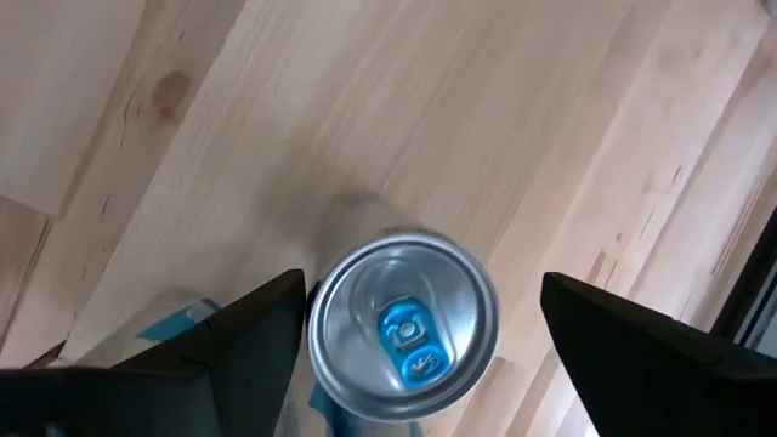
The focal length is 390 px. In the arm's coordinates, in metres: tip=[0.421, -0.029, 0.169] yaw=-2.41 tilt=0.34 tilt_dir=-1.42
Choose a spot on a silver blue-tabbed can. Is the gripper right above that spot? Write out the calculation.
Silver blue-tabbed can: at (403, 328)
Spot straight below the gripper: (430, 282)
Error right in the image ≈ -0.007 m
Error up in the image ≈ -0.012 m
Image right, in the arm's axes = (cos(yaw), sin(yaw)) = (cos(-2.41), sin(-2.41)) = (-0.744, -0.668)
Image up, in the arm's axes = (-sin(yaw), cos(yaw)) = (0.668, -0.744)
Move = error right * image right + error up * image up = -0.007 * (-0.744, -0.668) + (-0.012) * (0.668, -0.744) = (-0.003, 0.014) m
Target = tip + move = (0.421, -0.029) + (-0.003, 0.014) = (0.418, -0.015) m
Length of the move = sqrt((-0.003)^2 + 0.014^2) = 0.014 m
Lined up (within 0.02 m)? 0.014 < 0.02, so yes
